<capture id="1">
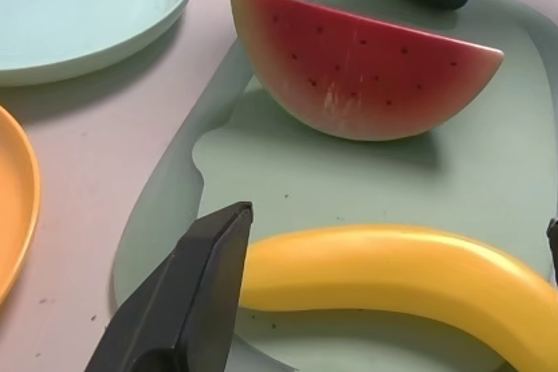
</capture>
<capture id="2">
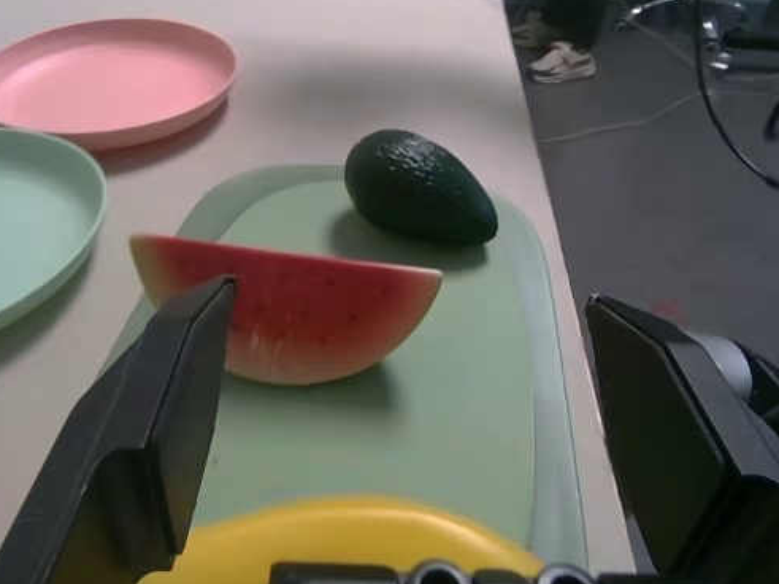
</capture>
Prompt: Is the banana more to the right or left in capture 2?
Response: left

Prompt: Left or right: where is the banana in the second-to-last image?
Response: right

